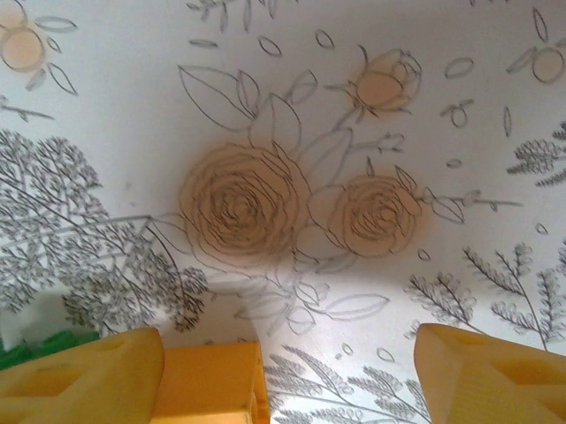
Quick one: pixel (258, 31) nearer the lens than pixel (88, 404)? no
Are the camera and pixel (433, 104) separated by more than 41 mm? yes
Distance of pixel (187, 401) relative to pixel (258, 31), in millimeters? ~103 mm
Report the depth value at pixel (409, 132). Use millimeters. ~103 mm
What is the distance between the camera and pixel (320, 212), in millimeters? ~107 mm
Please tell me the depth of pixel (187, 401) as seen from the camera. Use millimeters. ~91 mm
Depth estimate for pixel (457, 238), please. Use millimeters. ~109 mm
